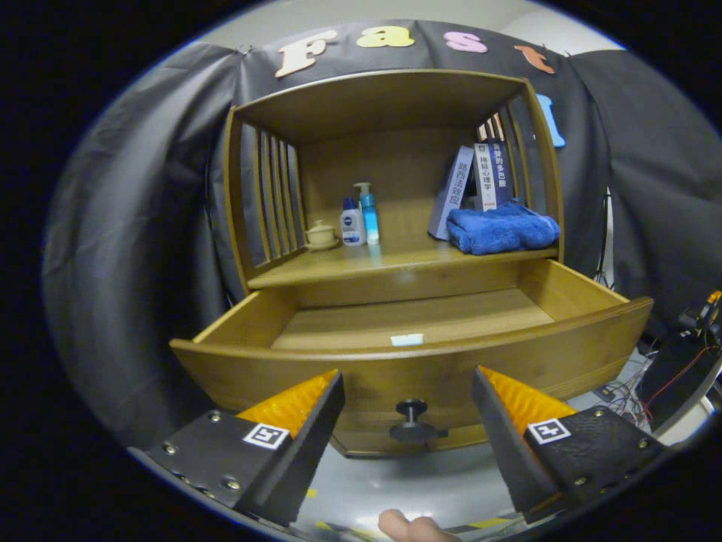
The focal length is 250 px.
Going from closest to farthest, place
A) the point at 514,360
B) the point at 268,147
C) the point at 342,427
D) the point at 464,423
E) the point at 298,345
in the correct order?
the point at 514,360, the point at 464,423, the point at 342,427, the point at 298,345, the point at 268,147

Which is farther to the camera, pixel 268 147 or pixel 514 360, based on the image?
pixel 268 147

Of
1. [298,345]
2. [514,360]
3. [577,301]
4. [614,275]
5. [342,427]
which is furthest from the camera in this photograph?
[614,275]

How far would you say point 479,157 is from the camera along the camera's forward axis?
0.446 metres

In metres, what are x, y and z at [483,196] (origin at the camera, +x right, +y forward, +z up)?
(0.260, 0.472, 0.193)

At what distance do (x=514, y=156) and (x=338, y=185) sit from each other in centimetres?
47.2

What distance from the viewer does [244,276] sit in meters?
0.386

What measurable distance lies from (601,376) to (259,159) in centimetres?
66.5

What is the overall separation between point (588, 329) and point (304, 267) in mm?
423

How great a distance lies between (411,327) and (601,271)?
114.1 centimetres

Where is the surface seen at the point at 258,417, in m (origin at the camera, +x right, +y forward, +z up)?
(-0.052, 0.087, -0.074)

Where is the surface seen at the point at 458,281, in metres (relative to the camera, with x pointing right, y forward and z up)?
(0.193, 0.462, -0.023)

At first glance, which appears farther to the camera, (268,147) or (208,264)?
(208,264)

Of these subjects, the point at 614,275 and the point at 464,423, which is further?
the point at 614,275

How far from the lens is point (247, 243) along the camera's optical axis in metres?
0.400

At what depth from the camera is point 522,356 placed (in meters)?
0.139

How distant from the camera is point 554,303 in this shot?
30.0cm

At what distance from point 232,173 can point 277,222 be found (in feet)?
0.660

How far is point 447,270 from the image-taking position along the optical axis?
1.494 ft

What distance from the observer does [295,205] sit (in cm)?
65.5

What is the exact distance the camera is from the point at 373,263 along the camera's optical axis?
1.276 ft

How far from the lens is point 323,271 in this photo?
392 millimetres

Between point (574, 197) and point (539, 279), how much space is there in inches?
25.72
